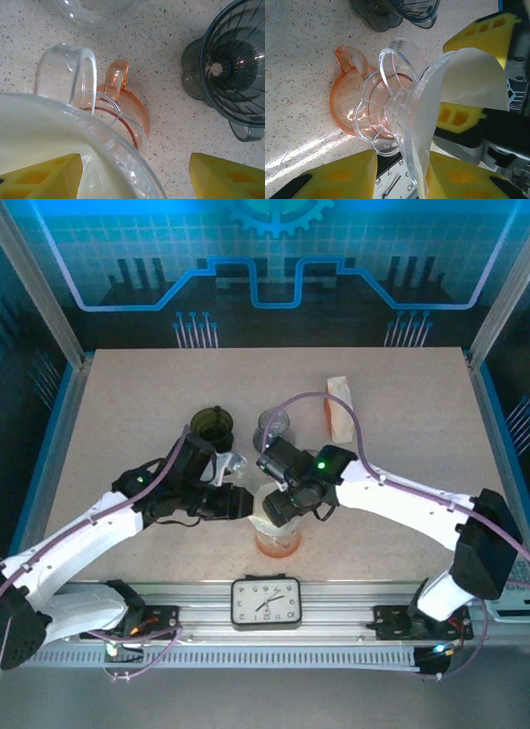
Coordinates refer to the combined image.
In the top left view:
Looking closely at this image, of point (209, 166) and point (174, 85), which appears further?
point (174, 85)

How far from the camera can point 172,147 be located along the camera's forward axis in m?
0.219

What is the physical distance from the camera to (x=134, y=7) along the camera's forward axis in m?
0.198

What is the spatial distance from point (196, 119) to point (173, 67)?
0.075 meters

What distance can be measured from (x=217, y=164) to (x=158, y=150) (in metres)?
0.151

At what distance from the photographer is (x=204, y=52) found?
0.410 feet

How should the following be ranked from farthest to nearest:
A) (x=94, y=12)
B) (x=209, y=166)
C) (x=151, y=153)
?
(x=151, y=153) → (x=94, y=12) → (x=209, y=166)

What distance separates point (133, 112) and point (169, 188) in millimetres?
121

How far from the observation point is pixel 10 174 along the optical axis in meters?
0.067

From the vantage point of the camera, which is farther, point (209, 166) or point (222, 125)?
point (222, 125)

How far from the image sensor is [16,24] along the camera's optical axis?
20.2cm

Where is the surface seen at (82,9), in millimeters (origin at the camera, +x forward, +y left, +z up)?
(199, 62, 114)

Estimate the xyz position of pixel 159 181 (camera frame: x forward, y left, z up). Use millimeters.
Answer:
(220, -36, -109)

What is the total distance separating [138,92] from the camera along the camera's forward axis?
21.1 centimetres

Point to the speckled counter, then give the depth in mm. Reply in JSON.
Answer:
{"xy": [165, 49], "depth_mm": 204}

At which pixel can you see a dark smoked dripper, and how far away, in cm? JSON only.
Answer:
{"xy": [236, 66], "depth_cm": 19.0}

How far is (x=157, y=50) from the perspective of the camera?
0.204 metres

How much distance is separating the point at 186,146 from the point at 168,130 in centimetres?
3.4

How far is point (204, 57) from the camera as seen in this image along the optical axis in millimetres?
125
